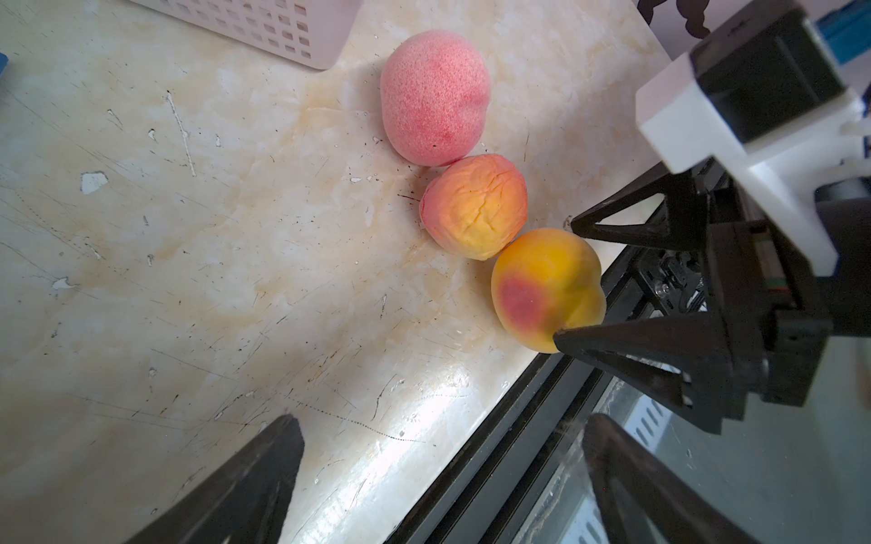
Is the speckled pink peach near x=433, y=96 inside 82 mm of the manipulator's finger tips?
No
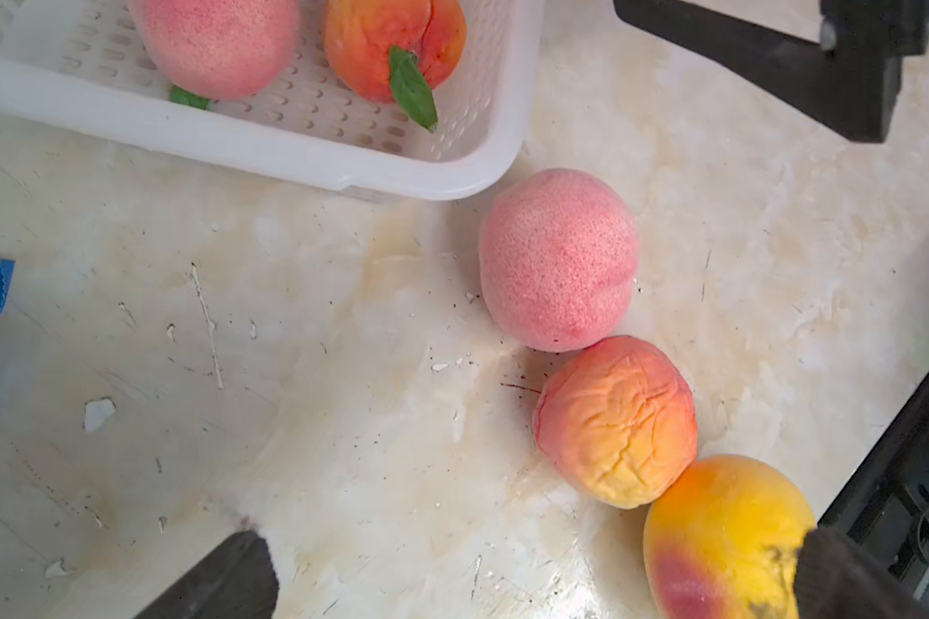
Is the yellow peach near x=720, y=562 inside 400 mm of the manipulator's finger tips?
Yes
